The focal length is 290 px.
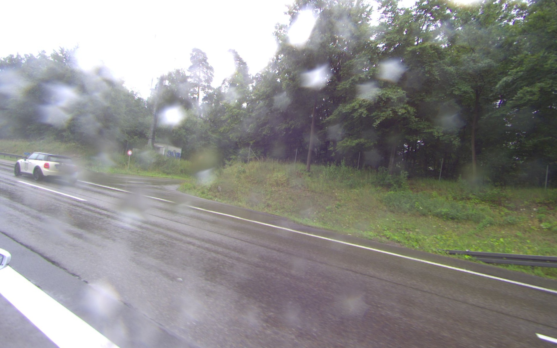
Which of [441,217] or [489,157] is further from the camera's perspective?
[489,157]

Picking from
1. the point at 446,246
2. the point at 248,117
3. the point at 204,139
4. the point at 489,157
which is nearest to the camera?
the point at 446,246

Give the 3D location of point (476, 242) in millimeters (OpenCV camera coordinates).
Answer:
(7186, 2124, 10473)

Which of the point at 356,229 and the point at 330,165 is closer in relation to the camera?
the point at 356,229

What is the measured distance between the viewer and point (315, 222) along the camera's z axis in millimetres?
12433

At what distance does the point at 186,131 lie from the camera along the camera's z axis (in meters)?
49.9

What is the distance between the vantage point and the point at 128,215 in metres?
8.23

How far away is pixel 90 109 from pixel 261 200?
97.8 feet

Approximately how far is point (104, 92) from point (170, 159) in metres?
10.8

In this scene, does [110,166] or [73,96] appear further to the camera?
[73,96]

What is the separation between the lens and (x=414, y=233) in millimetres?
11254

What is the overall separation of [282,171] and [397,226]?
9.34 metres

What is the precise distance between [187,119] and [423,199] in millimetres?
43790

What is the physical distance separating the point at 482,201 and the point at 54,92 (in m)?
56.5

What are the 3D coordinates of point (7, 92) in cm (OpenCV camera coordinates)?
(-5399, -1708, 5679)

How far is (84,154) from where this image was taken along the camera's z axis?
112 feet

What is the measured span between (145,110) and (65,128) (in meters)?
22.9

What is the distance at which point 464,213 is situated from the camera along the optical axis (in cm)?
1218

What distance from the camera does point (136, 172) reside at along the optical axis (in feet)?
107

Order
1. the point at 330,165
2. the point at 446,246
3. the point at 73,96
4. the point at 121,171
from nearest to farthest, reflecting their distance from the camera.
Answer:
the point at 446,246 → the point at 330,165 → the point at 121,171 → the point at 73,96

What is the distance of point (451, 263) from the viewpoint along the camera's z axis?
949 centimetres

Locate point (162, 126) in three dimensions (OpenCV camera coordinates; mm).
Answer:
(-19754, -9042, 48232)

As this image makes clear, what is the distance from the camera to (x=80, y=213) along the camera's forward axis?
7491 millimetres
